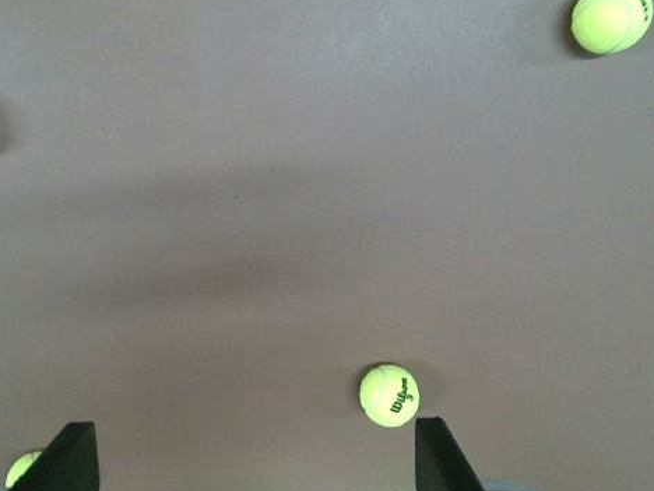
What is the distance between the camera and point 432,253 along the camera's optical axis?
24.42 inches

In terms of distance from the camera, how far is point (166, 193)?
1.969 ft

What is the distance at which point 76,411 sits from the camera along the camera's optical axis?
26.79 inches

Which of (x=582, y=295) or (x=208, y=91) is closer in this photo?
(x=208, y=91)

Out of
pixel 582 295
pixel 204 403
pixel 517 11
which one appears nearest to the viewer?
pixel 517 11

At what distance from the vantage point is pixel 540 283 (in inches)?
24.81

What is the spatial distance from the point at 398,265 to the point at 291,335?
153 millimetres

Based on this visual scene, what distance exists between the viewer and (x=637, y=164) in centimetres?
59.2

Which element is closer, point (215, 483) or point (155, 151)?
point (155, 151)

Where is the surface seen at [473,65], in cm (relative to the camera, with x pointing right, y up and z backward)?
(15.0, 18.6, -56.2)

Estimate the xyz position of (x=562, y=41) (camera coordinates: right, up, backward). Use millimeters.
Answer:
(238, 207, -555)

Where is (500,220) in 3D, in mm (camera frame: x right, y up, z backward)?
(191, 28, -609)

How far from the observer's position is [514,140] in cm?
58.4

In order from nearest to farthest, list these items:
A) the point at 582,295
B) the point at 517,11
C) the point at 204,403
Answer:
1. the point at 517,11
2. the point at 582,295
3. the point at 204,403

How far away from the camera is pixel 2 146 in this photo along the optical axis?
58.4 cm

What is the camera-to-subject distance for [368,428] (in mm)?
685

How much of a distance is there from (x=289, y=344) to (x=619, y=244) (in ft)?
1.28

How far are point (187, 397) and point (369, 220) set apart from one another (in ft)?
1.05

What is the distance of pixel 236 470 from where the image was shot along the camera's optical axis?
0.70m

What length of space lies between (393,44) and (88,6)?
32.1 centimetres

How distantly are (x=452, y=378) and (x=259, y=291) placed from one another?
255 mm

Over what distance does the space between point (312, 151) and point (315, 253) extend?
4.58 inches

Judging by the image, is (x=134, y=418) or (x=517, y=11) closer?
(x=517, y=11)
